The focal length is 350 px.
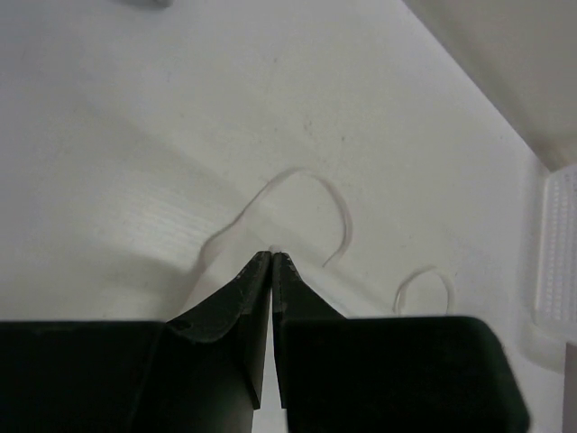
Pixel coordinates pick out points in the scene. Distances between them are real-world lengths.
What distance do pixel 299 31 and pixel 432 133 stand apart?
20.6cm

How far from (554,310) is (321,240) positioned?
465 millimetres

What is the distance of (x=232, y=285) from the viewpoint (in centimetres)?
10.4

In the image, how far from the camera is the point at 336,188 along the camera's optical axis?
0.318 metres

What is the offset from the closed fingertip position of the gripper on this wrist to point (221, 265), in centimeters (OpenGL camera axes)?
(-3.8, -1.5, -10.0)

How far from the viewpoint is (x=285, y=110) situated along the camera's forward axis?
28.9 cm

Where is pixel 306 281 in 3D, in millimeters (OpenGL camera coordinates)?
(21, -50, -293)

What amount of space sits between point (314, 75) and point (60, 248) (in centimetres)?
23.9

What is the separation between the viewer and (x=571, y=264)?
533 millimetres

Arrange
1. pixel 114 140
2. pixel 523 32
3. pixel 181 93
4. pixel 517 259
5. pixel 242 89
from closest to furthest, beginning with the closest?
pixel 114 140 → pixel 181 93 → pixel 242 89 → pixel 523 32 → pixel 517 259

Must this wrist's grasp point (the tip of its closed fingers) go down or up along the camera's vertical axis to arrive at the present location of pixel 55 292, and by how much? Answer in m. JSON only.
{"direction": "down", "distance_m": 0.023}

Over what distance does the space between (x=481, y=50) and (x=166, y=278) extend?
19.21 inches

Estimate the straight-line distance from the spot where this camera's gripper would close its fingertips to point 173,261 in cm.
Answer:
10.5

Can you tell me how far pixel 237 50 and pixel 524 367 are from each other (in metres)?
0.599

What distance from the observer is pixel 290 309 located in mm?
84

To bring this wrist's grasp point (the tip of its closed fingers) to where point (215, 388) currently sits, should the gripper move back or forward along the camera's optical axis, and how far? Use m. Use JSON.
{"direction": "back", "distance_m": 0.098}

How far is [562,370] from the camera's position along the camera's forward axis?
61.9 cm

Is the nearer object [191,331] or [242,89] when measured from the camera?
[191,331]

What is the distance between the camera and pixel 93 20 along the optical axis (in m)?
0.209

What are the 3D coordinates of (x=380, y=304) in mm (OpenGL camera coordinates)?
(98, -82, -346)

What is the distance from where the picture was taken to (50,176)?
193 mm

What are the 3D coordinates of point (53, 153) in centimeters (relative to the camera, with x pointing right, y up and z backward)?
(-12.7, 3.8, -19.4)

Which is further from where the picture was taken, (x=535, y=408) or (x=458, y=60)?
(x=535, y=408)

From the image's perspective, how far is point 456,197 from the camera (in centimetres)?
43.9

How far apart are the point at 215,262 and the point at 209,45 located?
0.510ft

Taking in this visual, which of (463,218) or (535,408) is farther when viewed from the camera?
(535,408)

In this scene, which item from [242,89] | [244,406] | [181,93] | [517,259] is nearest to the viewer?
[244,406]
